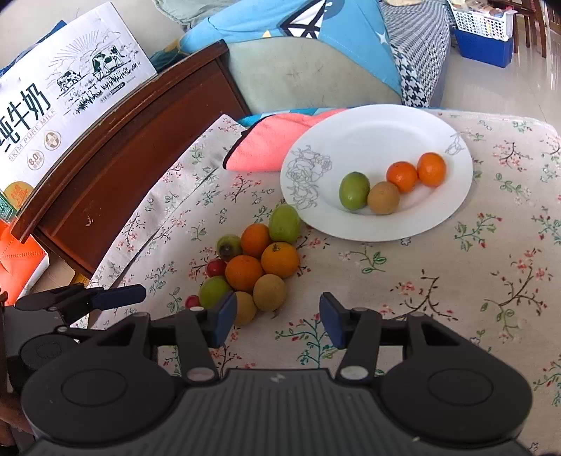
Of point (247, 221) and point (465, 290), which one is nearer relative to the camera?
point (465, 290)

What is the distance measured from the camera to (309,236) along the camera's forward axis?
0.779 ft

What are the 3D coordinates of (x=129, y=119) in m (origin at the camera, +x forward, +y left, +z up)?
(0.320, 0.222, 0.175)

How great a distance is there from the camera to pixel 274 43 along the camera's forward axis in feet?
1.176

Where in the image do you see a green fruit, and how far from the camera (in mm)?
(354, 191), 216 mm

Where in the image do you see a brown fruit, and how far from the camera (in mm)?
(383,198), 202 mm

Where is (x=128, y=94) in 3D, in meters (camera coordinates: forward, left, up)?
(0.355, 0.259, 0.247)

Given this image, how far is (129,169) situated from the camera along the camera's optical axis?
35.5cm

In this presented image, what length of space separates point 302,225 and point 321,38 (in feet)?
0.975

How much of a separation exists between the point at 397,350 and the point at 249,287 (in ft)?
0.415

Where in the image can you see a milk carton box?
[53, 95]

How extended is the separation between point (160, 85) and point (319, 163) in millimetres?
290

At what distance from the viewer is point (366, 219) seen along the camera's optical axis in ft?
0.703

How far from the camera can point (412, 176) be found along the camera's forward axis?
20.2cm

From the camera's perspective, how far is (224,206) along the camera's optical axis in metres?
0.323

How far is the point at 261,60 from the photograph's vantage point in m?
0.405

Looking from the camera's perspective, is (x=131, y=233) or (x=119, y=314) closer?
(x=119, y=314)

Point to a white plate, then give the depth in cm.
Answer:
(372, 130), 28.4 cm

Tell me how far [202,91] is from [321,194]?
0.335m

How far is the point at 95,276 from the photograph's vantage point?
1.041 ft

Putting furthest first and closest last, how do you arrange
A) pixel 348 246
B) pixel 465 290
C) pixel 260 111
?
1. pixel 260 111
2. pixel 348 246
3. pixel 465 290
